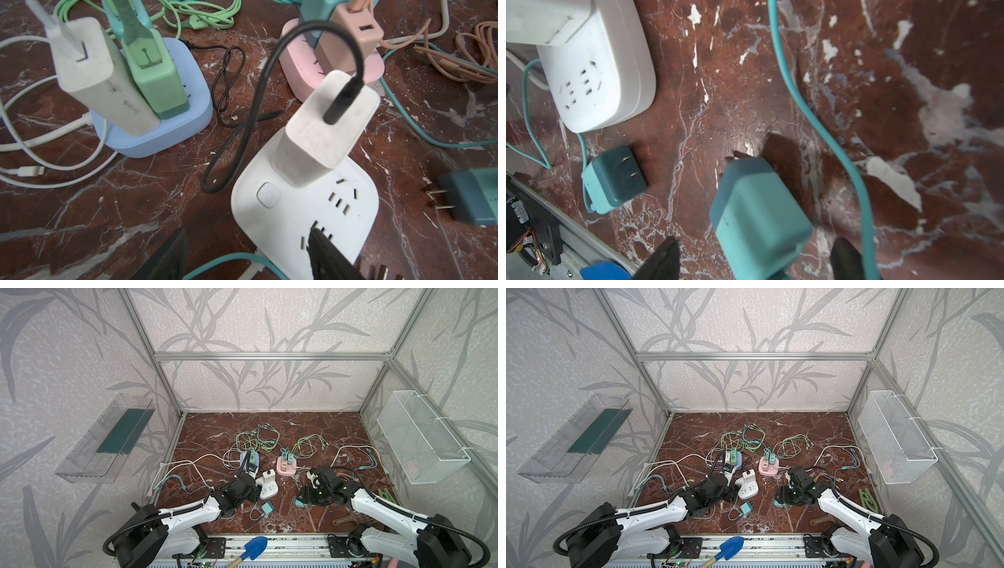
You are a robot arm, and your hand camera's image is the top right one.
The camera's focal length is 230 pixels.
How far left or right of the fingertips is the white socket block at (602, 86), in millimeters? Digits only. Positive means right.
-93
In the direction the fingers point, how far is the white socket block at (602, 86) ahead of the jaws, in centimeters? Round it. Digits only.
8
